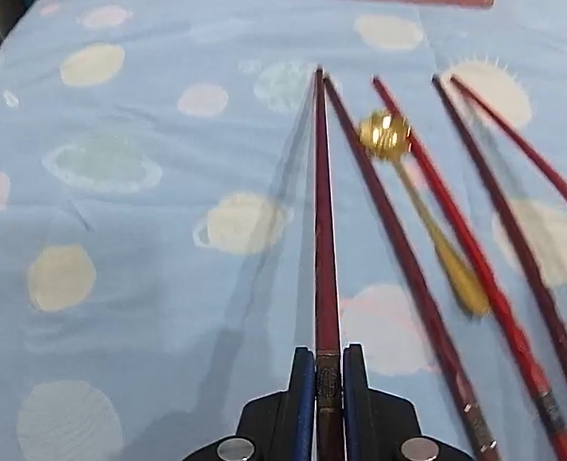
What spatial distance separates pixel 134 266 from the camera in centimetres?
20.1

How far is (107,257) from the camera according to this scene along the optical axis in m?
0.204

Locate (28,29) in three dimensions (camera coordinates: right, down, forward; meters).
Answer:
(-0.210, -0.161, 0.311)

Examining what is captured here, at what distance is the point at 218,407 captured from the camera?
0.169 metres

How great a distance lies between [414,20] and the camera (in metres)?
0.316

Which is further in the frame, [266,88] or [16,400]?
[266,88]

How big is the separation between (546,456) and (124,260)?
203 mm

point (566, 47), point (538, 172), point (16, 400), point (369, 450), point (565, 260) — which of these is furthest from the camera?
point (566, 47)

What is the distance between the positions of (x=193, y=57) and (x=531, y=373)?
26.2cm

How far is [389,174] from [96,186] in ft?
0.494

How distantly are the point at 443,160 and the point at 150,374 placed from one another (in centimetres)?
18.1

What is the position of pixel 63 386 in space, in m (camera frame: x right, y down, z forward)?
(-0.093, 0.064, 0.170)

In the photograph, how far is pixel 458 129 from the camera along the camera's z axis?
9.93 inches

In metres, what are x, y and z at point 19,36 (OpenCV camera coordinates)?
(-0.214, -0.153, 0.306)

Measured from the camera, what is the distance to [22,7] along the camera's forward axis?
1.796 ft

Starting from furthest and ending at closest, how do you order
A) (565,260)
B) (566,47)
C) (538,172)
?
1. (566,47)
2. (538,172)
3. (565,260)

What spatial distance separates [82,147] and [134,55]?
8.4cm

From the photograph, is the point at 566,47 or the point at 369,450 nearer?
the point at 369,450

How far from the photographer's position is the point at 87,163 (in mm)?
233

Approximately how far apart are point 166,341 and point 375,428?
0.400 ft

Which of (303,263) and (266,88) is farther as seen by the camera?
(266,88)

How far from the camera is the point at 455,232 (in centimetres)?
21.4

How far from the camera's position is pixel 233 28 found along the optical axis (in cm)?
30.1
